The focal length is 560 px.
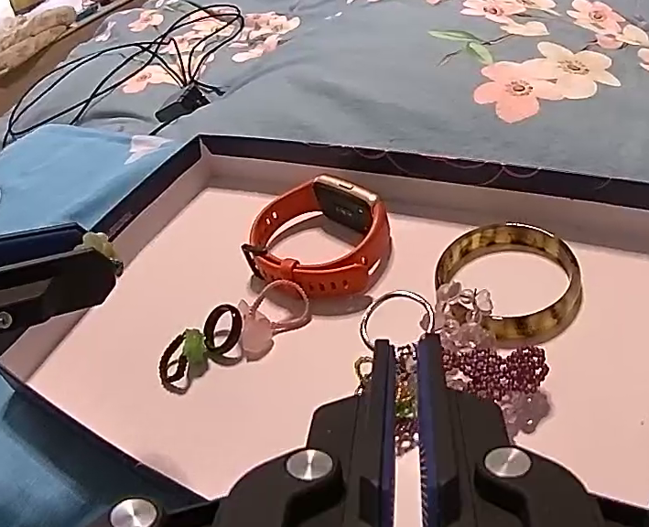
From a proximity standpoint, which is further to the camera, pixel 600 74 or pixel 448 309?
pixel 600 74

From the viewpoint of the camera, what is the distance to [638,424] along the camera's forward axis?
169 millimetres

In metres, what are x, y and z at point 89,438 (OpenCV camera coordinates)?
(-0.094, 0.069, 0.201)

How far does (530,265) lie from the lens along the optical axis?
23.6 cm

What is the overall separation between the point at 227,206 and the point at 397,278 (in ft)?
0.408

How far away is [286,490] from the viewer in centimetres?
7.5

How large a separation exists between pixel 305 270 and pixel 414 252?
5.4cm

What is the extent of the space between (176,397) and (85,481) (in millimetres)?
55

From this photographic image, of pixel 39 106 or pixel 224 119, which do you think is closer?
pixel 224 119

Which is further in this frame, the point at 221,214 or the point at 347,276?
the point at 221,214

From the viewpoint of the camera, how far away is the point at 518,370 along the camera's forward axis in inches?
7.17

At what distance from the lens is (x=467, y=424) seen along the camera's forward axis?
0.092 m

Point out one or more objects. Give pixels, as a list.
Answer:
- silver key ring [396,315]

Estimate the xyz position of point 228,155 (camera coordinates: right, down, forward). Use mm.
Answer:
(-59, -65, 335)

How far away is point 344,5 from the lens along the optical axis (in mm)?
781

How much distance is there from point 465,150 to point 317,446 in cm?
38.4

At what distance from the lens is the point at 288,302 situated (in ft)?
0.838

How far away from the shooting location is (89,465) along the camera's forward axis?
0.212 m
